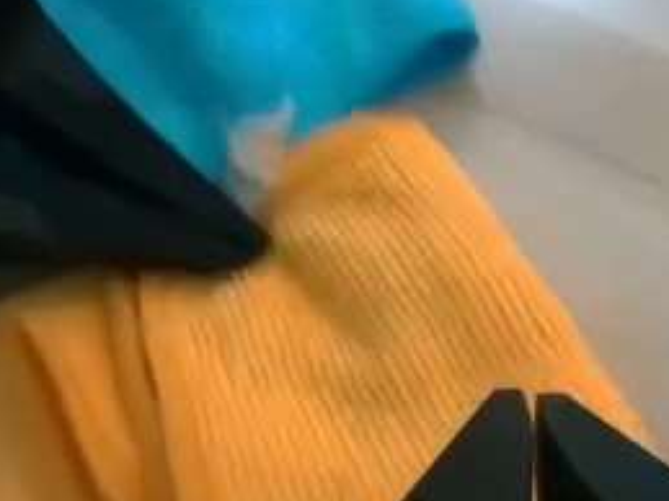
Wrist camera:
Camera distance of the spot at x=14, y=122 in centimeters? Tell me briefly.
It's 16 cm away.
Work out how far the spot at x=52, y=140 is from the camera's viewpoint. (in centimeters) Tell me briefly.
About 16 cm from the camera.
Looking at this photo, what's the depth of the spot at x=107, y=174 in centimeters? Tell me briefly.
Depth: 16 cm.
Work out how far the spot at x=176, y=497 is from the camera's viewpoint. (in centimeters) Tell me briefly.
14 cm from the camera.
Quick sanity check: the spot at x=148, y=68 more than 39 cm out from the camera? Reply YES or NO.
NO
Tell me the distance between the camera and the spot at x=161, y=404. (in centimeters) Tell me briefly.
About 15 cm.
How far does the spot at x=326, y=114 lie from the point of view of this shot in centimeters? Tell me briefly.
Estimated at 20 cm.
